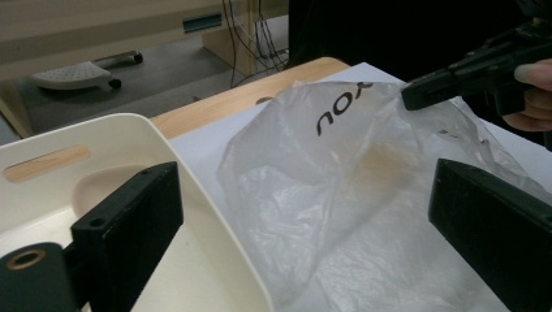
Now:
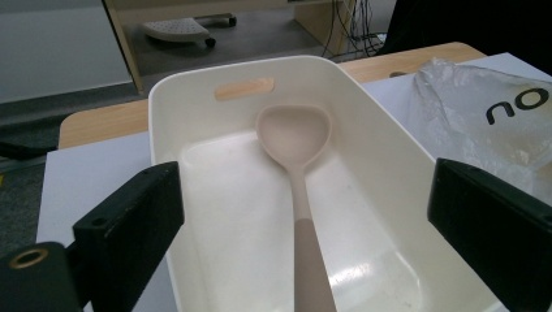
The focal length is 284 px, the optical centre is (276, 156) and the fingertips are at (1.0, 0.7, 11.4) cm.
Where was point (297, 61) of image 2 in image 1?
[108, 121]
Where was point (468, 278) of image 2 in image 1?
out of view
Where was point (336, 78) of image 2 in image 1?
[151, 133]
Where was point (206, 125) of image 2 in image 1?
[11, 211]
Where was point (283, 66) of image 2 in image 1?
[93, 129]
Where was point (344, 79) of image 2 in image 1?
[156, 134]
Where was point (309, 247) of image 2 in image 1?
out of view
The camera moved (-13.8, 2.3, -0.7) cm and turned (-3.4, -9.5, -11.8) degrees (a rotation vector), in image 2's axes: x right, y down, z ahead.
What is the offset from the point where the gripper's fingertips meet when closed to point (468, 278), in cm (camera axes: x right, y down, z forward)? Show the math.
Match in image 1: out of view, so can't triangulate
Depth by eye ≈ 20.1 cm
Right of the camera ≈ 13.8 cm
Down from the camera ≈ 8.8 cm
Offset = (right, down, depth) - fingertips = (13.8, 8.8, 20.1) - (1.0, 0.7, 11.4) = (12.8, 8.1, 8.7) cm
Between the fingers? no
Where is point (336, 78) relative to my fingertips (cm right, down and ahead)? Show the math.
Match in image 1: (151, 133)
Lens distortion: small
Without the rotation = (151, 133) rotated by (3.4, 9.5, 11.8) degrees = (211, 98)
Shift in x = 211 - 336 = -125 px
Pixels from centre = 211 - 276 = -65 px
Depth = (focal length × move right - pixels from centre × move ahead) / shift = (284 × (-13.8) - (-65) × (-0.7)) / (-125) = (-3919.2 - 45.5) / (-125) = -3964.7 / (-125) = 31.7 cm
Right of the camera = (x - centre x) × depth / focal length = (336 - 276) × 31.7 / 284 = 6.7 cm
Down from the camera = (y - centre y) × depth / focal length = (78 - 156) × 31.7 / 284 = -8.7 cm
Offset = (right, down, depth) - fingertips = (6.7, -8.7, 31.7) - (1.0, 0.7, 11.4) = (5.7, -9.4, 20.3) cm
Between the fingers? no
